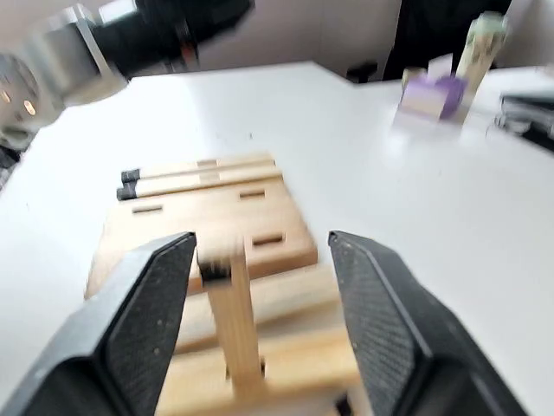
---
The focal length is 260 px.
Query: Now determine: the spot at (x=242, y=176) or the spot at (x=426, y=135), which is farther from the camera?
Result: the spot at (x=426, y=135)
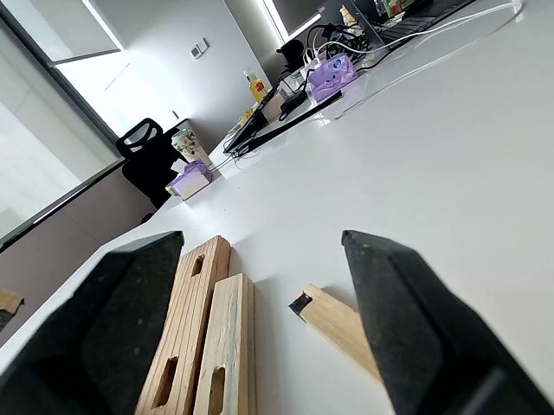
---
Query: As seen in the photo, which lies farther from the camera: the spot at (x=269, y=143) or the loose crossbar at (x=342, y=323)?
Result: the spot at (x=269, y=143)
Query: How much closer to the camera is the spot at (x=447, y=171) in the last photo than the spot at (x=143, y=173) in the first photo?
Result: 19.3 centimeters
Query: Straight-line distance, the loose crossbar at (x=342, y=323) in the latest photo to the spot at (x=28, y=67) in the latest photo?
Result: 239.6 centimeters
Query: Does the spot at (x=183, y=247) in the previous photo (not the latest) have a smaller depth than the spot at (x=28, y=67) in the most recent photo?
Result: yes
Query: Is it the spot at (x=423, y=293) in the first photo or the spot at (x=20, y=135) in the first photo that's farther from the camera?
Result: the spot at (x=20, y=135) in the first photo
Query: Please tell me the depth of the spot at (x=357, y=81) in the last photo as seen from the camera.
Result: 66.2 centimeters
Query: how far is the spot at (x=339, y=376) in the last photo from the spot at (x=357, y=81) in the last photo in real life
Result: 70.3 centimeters
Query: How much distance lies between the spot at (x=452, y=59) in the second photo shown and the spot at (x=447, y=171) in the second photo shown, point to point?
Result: 30.6 centimeters
